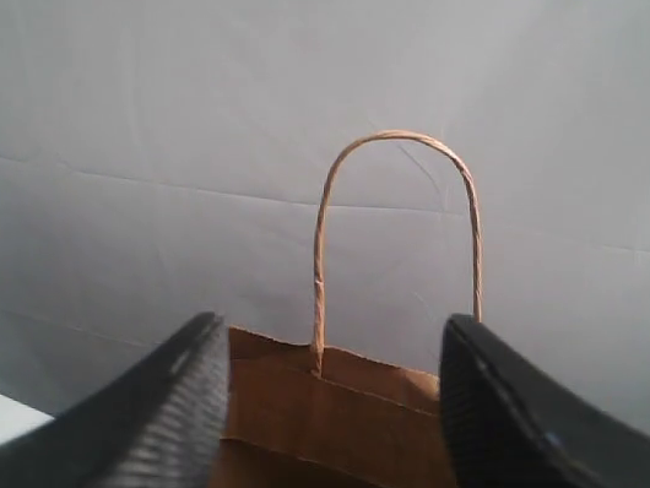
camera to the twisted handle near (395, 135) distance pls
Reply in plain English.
Measured from the camera, the twisted handle near (395, 135) is 54.3 cm away.
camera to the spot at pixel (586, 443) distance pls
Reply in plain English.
Measured from the camera, the spot at pixel (586, 443) is 7.2 cm away.
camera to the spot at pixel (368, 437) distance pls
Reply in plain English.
Measured from the camera, the spot at pixel (368, 437) is 26.3 cm away.
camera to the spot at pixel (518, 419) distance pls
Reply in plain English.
Measured from the camera, the spot at pixel (518, 419) is 8.0 cm away.
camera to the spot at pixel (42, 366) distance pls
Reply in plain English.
Measured from the camera, the spot at pixel (42, 366) is 92.0 cm away.
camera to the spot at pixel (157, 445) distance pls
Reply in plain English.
Measured from the camera, the spot at pixel (157, 445) is 7.9 cm away.
